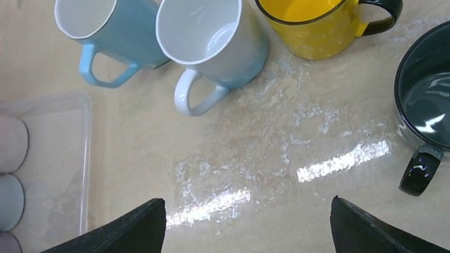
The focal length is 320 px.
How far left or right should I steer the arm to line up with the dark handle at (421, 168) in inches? Right by 4.6 inches.
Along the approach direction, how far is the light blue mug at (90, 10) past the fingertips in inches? 10.0 inches.
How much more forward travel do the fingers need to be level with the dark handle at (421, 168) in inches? 2.2 inches.
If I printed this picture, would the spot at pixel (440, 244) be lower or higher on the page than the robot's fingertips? Lower.
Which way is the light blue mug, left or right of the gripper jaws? Left.
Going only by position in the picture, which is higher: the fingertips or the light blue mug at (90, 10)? The light blue mug at (90, 10).
